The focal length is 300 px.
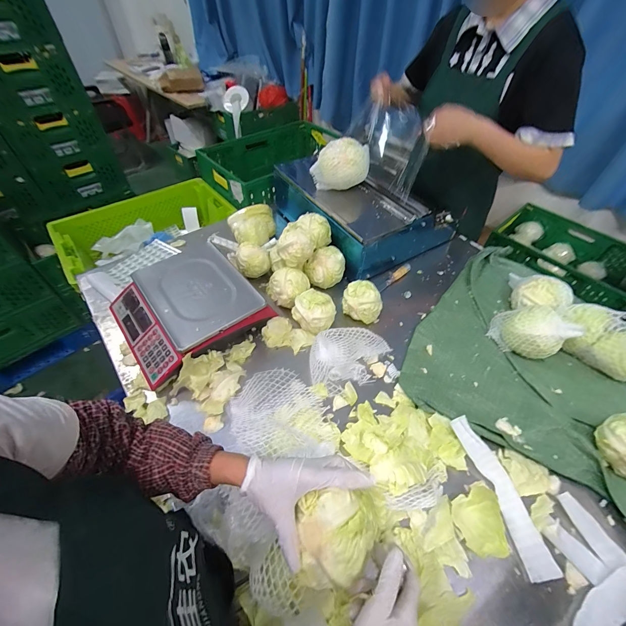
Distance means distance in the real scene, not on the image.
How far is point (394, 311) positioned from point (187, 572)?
26.85 inches

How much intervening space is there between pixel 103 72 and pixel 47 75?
3.445 feet

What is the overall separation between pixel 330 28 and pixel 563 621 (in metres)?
2.299

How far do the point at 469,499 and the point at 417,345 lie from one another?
0.327 metres

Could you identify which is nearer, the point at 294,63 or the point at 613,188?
the point at 613,188

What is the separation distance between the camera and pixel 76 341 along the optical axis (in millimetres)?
1447

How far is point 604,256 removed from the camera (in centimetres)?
136.1

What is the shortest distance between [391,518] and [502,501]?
20.2 cm

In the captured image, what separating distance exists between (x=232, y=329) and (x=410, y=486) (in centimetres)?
46.5

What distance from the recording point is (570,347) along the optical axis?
70.6cm

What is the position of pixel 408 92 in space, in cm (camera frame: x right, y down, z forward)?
(32.8, -75.7, 102.3)

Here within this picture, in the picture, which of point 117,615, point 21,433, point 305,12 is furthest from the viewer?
point 305,12

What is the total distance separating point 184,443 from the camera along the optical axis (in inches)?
14.94

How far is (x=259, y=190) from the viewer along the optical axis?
1.041m

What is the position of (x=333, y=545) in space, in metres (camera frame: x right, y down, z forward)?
(0.024, 0.263, 0.338)

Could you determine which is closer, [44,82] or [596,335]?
[596,335]

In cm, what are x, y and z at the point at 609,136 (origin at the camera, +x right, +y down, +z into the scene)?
(112.9, -67.3, 113.8)

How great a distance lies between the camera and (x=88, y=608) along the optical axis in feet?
0.661

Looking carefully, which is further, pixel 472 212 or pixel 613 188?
pixel 613 188

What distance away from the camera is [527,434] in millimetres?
596

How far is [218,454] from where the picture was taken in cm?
38.9

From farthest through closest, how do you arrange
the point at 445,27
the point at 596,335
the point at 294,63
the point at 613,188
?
the point at 294,63, the point at 613,188, the point at 445,27, the point at 596,335

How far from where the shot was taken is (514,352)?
724 mm
